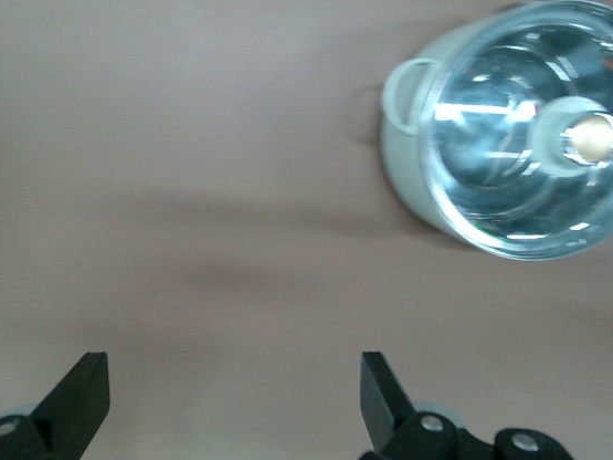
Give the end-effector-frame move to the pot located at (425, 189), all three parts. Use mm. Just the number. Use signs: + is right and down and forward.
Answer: +167, -50, +254
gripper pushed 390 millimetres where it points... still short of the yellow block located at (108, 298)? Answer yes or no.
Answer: yellow block not visible
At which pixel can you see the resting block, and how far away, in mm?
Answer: not visible
